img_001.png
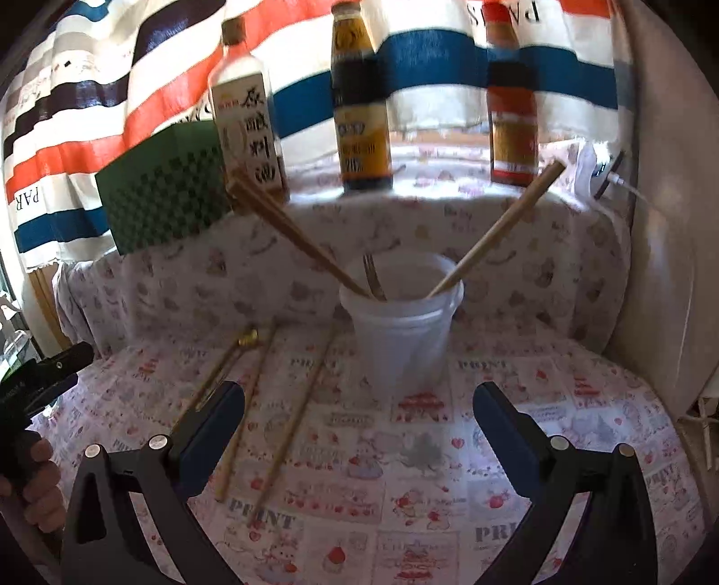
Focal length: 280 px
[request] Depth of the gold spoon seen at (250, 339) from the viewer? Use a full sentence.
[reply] Looking through the camera, the gold spoon seen at (250, 339) is about 12.4 inches away.
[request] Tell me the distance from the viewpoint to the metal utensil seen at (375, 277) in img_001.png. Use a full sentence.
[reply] The metal utensil seen at (375, 277) in img_001.png is at a depth of 9.3 inches.
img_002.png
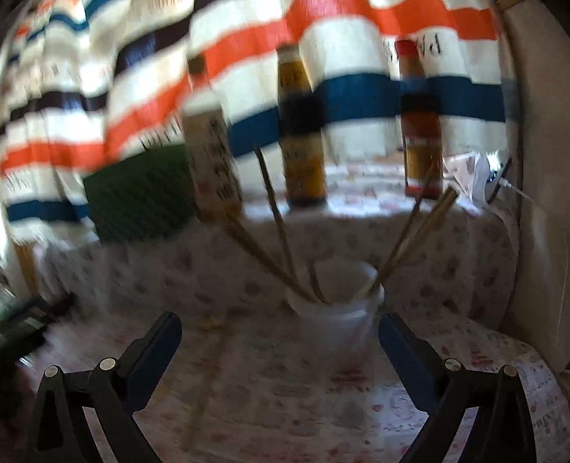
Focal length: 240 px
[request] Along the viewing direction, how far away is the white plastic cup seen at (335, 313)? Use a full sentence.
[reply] The depth at the white plastic cup seen at (335, 313) is 7.5 inches.
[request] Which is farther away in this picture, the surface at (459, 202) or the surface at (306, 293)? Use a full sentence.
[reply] Of the two, the surface at (459, 202) and the surface at (306, 293), the farther is the surface at (459, 202).
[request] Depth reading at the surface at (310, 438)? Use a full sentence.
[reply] The depth at the surface at (310, 438) is 6.0 inches.
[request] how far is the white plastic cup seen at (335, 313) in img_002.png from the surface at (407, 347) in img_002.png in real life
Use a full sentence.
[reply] Between the surface at (407, 347) in img_002.png and the white plastic cup seen at (335, 313) in img_002.png, the distance is 4.8 inches.
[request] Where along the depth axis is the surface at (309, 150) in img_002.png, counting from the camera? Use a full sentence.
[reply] The depth of the surface at (309, 150) in img_002.png is 11.7 inches.
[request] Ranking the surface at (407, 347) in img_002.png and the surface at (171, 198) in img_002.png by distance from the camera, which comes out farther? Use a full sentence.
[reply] Between the surface at (407, 347) in img_002.png and the surface at (171, 198) in img_002.png, the more distant from the lens is the surface at (171, 198) in img_002.png.
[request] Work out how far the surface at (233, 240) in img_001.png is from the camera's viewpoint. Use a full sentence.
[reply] From the lens, the surface at (233, 240) in img_001.png is about 11.2 inches away.
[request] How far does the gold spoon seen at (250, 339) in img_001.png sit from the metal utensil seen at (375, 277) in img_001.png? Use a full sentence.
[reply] Measured point to point, the metal utensil seen at (375, 277) in img_001.png and the gold spoon seen at (250, 339) in img_001.png are 7.1 inches apart.
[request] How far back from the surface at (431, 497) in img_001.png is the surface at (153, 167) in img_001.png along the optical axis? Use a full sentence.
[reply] The depth gap between the surface at (431, 497) in img_001.png and the farther surface at (153, 167) in img_001.png is 2.4 inches.
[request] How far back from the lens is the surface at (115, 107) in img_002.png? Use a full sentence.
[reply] The camera is separated from the surface at (115, 107) in img_002.png by 11.8 inches.
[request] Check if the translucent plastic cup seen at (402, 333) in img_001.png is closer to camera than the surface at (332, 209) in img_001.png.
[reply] yes
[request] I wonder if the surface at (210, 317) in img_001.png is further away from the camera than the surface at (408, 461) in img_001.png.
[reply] yes
